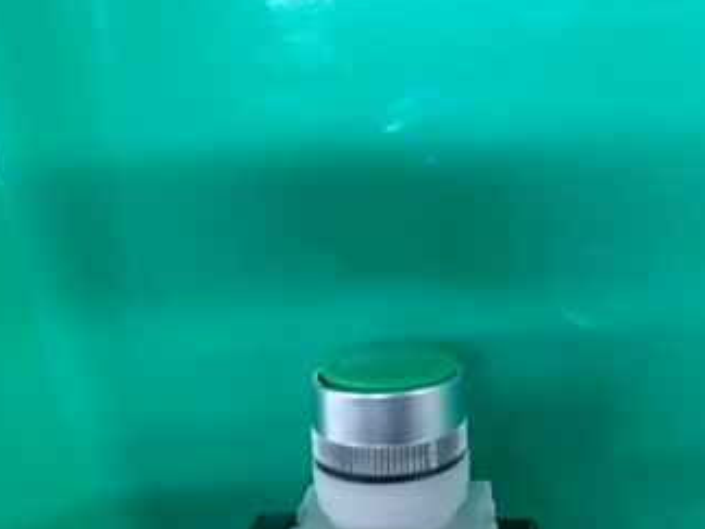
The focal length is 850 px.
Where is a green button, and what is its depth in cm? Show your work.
Pixel: (392, 368)
Opposite edges: (320, 376), (457, 364)
Span in the image = sqrt((457 - 320)^2 + (376 - 364)^2) = 138 px
Real span ≈ 2.5 cm
Distance from the camera = focal length * real span / span in the image = 850 * 2.5 / 138 = 15.4 cm
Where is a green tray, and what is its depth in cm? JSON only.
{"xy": [669, 68], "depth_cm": 16.1}
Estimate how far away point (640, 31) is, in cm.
15.9
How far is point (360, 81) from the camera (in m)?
0.162
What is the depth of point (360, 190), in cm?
16.6
